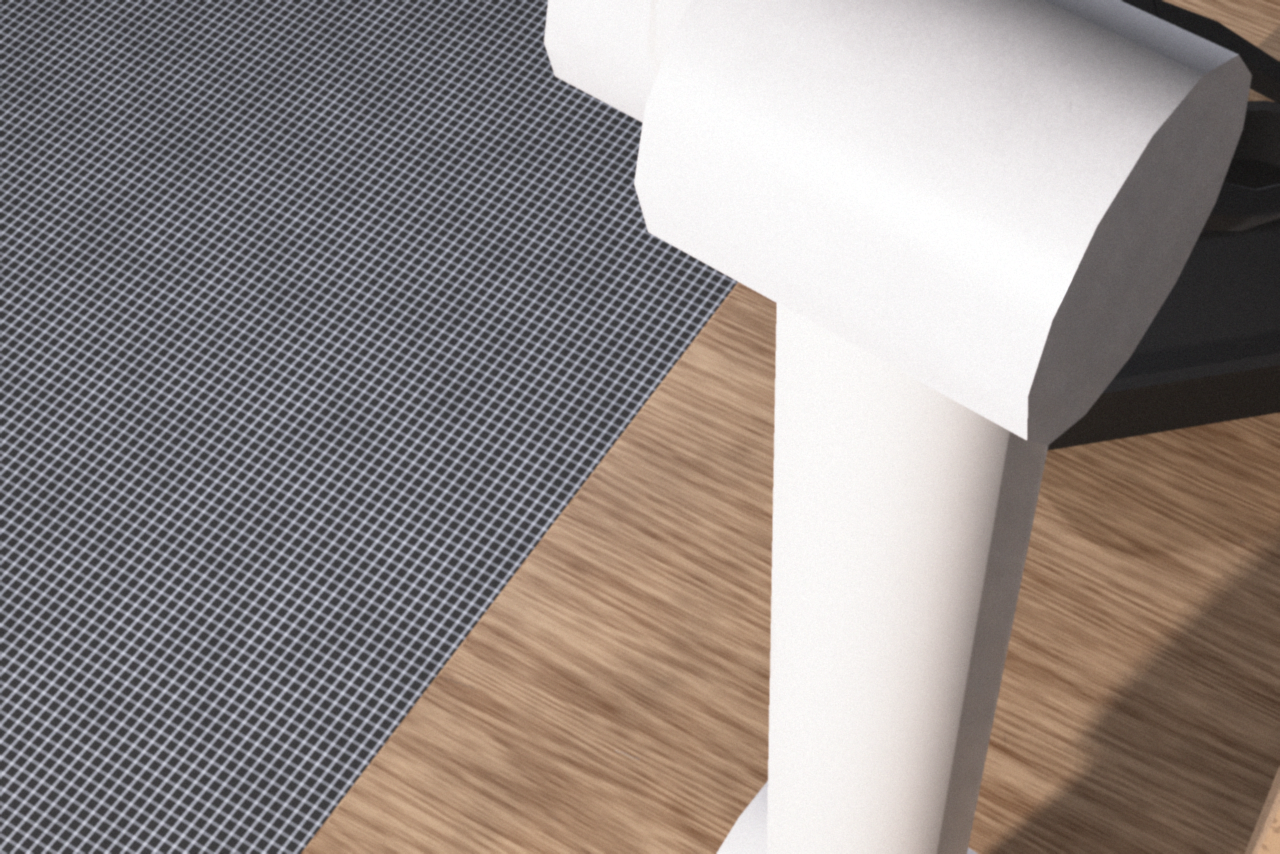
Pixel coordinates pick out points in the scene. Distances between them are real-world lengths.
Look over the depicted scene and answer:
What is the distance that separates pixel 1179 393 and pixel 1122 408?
0.091 feet

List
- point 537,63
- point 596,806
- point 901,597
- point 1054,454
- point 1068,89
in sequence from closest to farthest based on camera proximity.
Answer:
1. point 1068,89
2. point 901,597
3. point 596,806
4. point 1054,454
5. point 537,63

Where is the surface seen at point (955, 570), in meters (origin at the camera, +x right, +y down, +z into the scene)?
(0.072, 0.033, 0.501)

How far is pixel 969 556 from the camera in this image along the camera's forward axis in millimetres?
497

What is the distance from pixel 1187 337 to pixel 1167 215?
70.4 centimetres

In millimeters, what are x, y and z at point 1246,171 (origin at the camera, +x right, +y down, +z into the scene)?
(322, -135, 1165)

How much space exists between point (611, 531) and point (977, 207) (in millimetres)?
660

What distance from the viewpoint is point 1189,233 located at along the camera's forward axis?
0.44 metres

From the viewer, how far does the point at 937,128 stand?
0.39 m

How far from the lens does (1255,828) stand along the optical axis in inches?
36.45

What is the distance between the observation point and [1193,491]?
3.427 feet

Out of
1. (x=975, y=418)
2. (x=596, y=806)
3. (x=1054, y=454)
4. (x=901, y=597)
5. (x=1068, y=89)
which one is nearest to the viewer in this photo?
(x=1068, y=89)

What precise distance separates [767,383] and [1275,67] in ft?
1.10

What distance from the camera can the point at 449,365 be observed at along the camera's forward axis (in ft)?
7.49

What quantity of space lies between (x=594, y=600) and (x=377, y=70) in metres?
1.64

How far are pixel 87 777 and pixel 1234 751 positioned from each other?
1.30m

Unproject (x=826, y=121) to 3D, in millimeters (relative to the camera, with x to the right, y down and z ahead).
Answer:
(34, -55, 396)

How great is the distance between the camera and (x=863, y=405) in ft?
1.48

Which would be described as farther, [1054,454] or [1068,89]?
[1054,454]

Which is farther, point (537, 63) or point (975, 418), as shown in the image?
point (537, 63)

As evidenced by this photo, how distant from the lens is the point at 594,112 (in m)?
2.50

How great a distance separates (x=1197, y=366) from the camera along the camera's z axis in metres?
1.04
